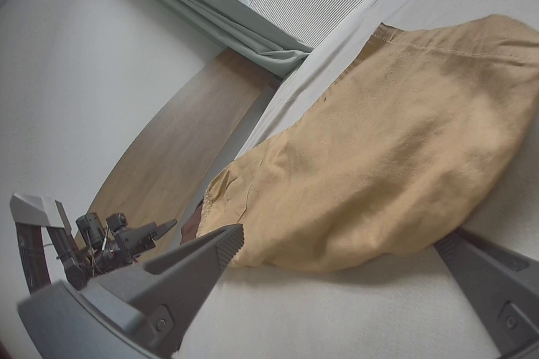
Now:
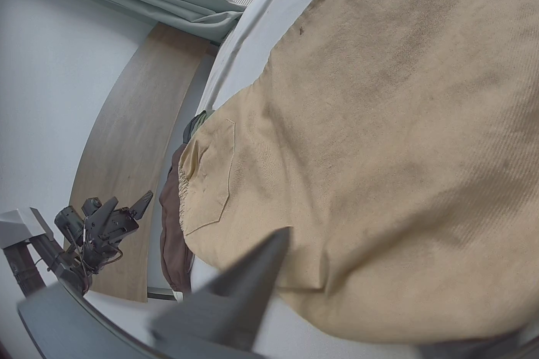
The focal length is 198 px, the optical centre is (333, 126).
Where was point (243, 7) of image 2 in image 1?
[309, 50]
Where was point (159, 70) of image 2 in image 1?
[219, 93]
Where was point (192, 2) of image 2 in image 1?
[263, 35]
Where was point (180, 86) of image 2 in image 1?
[236, 113]
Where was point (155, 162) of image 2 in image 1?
[192, 181]
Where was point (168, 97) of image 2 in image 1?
[222, 121]
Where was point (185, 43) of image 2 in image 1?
[250, 72]
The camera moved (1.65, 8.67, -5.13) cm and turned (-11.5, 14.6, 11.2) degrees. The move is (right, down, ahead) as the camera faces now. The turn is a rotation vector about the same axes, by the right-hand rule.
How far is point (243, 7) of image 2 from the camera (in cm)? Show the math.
Match in image 1: (309, 50)
Lens distortion: too large to triangulate
Depth ≈ 102.5 cm
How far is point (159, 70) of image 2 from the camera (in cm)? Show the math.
Match in image 1: (219, 93)
Lens distortion: too large to triangulate
Depth ≈ 86.8 cm
